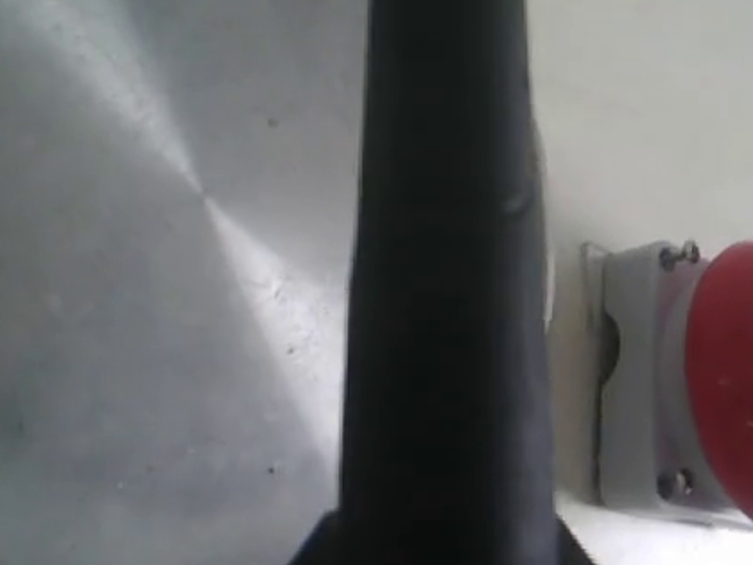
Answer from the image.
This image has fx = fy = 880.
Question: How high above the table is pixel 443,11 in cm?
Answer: 12.5 cm

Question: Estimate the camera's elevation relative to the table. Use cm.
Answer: 18.6 cm

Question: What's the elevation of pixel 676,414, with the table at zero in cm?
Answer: 3.1 cm

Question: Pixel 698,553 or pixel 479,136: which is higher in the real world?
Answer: Pixel 479,136

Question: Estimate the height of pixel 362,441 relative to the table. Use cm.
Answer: 12.0 cm

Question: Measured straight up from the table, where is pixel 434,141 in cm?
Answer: 12.5 cm

